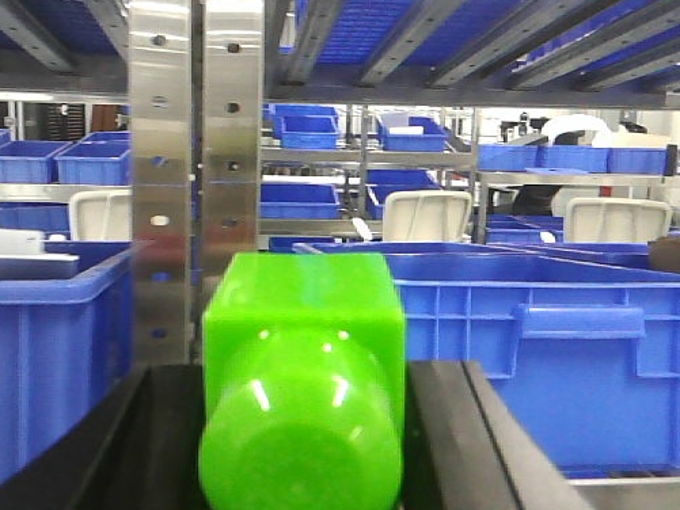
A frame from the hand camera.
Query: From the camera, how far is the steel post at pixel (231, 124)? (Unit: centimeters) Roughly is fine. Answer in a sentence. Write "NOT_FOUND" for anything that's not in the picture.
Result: The picture puts the steel post at pixel (231, 124) at a depth of 58 centimeters.
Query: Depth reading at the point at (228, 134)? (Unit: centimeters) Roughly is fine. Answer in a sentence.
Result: As far as I can tell, the point at (228, 134) is 58 centimeters from the camera.
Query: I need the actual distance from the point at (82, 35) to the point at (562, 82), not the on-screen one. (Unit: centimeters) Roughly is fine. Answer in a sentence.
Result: A string stretched from the point at (82, 35) to the point at (562, 82) would measure 96 centimeters.
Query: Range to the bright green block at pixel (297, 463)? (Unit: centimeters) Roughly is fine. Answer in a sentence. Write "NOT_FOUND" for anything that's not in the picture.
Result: The distance between the camera and the bright green block at pixel (297, 463) comes out to 8 centimeters.
